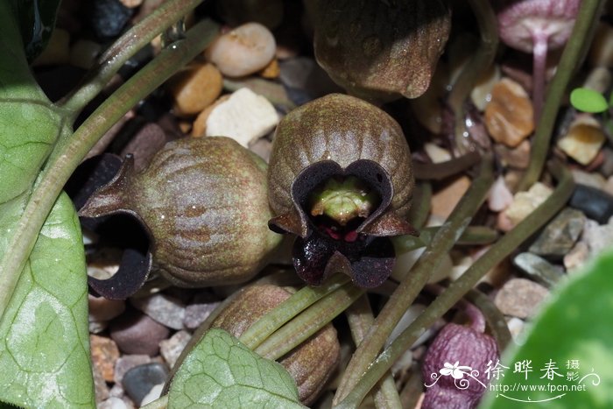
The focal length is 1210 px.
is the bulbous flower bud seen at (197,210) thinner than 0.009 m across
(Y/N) N
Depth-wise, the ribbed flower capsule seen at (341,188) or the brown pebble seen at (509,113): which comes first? the ribbed flower capsule
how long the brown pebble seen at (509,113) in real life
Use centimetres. I'd say 1.0 cm.
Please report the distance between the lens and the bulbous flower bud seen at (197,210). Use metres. That's 0.149 m.
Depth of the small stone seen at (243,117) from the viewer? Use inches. Approximately 6.8 in.
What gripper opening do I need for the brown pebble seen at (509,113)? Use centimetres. 0.7 cm or so.
